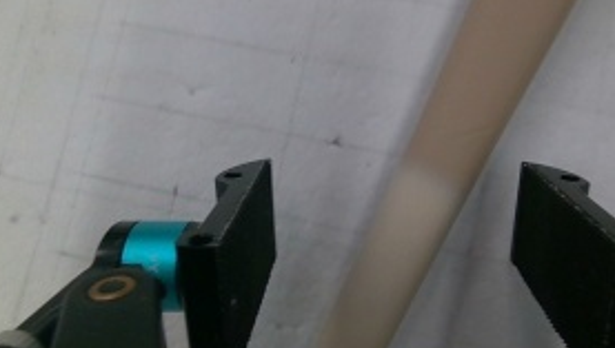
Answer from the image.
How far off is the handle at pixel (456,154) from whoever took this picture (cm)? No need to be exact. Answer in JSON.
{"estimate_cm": 10}
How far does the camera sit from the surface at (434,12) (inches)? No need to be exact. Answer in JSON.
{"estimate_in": 5}
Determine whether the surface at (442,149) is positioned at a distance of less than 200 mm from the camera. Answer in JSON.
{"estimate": true}
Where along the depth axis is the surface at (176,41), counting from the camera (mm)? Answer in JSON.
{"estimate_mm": 123}
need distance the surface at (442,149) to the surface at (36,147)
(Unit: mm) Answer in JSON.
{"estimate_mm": 98}
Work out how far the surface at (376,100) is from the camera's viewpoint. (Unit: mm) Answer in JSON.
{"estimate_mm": 116}
